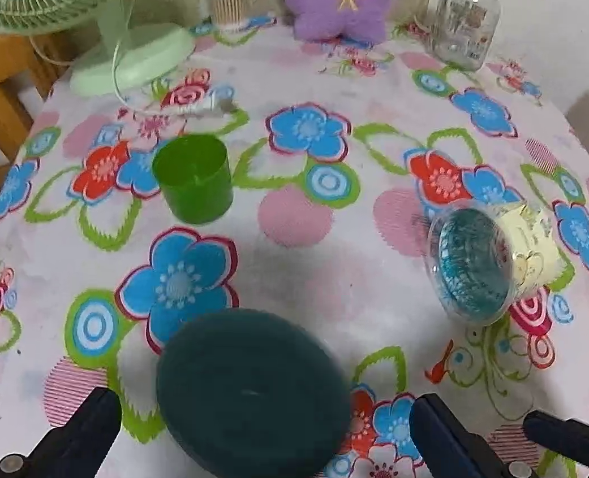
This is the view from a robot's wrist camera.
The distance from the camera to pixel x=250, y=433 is 8.2 cm.
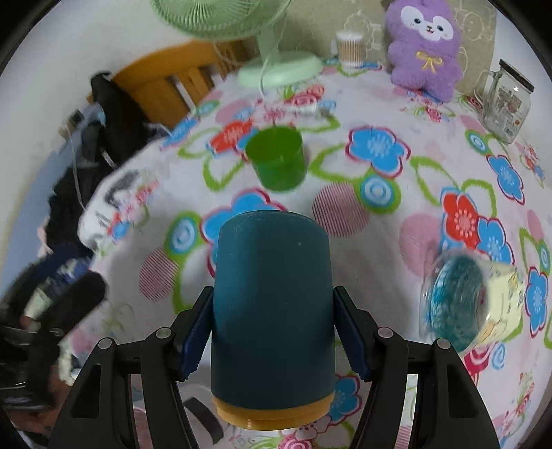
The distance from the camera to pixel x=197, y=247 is 20.1 cm.
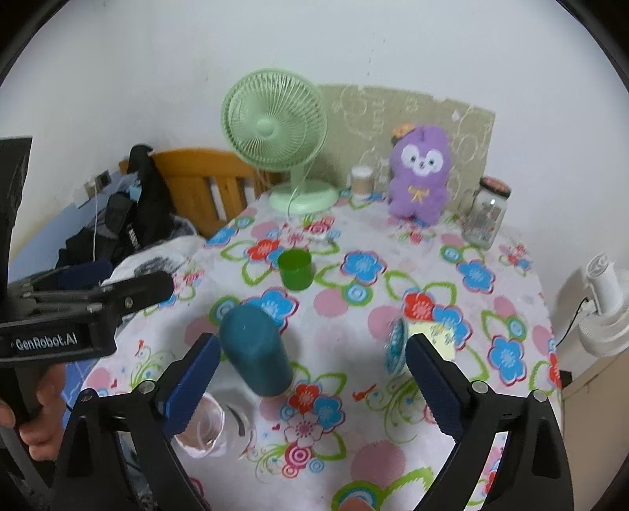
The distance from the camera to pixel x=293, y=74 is 31.3 cm.
